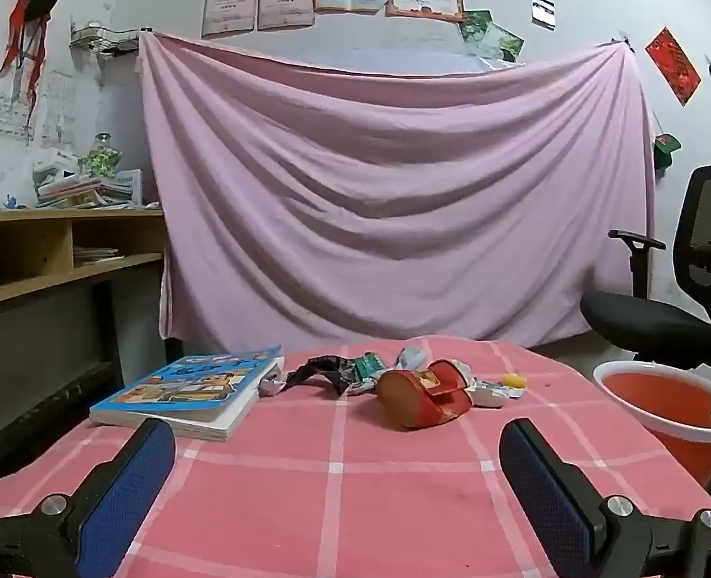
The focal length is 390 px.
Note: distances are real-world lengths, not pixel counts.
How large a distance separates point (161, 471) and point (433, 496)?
0.18m

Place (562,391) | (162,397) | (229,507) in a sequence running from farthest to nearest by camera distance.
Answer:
1. (562,391)
2. (162,397)
3. (229,507)

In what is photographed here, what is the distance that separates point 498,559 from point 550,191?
1291 millimetres

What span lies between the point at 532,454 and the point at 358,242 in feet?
3.70

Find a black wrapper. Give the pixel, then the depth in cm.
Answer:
(319, 367), 38.6 cm

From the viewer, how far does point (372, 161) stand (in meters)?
1.18

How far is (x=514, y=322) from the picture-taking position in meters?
1.23

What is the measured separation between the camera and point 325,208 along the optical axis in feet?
3.85

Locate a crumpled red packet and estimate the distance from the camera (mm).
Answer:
(426, 394), 304 mm

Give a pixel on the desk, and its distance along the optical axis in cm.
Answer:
(363,548), 17.6 cm

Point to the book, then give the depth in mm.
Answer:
(189, 384), 345 mm

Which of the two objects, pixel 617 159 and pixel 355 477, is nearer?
pixel 355 477

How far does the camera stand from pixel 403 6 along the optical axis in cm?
112.0

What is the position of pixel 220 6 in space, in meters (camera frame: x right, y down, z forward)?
(-0.476, -1.059, 1.090)

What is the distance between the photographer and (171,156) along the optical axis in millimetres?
1070

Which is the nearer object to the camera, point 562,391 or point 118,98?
point 562,391

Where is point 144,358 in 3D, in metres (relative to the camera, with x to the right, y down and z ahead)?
(-0.791, 0.253, 1.283)

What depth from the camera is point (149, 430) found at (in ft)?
0.30

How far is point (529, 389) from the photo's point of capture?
40.5 centimetres

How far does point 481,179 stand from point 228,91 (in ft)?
2.83

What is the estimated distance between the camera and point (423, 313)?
3.972 feet
